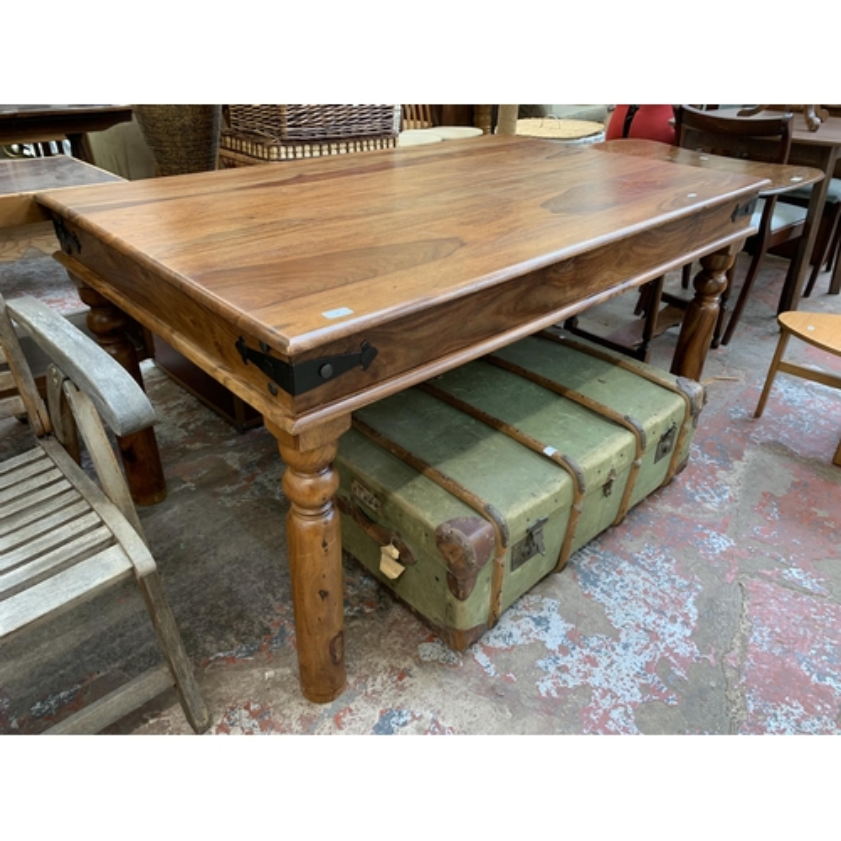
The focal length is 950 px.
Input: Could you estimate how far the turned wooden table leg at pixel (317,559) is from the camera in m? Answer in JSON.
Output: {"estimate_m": 1.88}
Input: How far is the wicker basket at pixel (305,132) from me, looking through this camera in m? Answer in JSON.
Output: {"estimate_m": 3.22}
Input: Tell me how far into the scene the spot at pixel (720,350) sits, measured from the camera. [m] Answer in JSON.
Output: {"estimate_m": 3.69}
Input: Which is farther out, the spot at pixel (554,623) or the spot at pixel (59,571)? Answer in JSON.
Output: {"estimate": "spot at pixel (554,623)"}
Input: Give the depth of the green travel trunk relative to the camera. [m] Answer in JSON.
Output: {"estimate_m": 2.24}
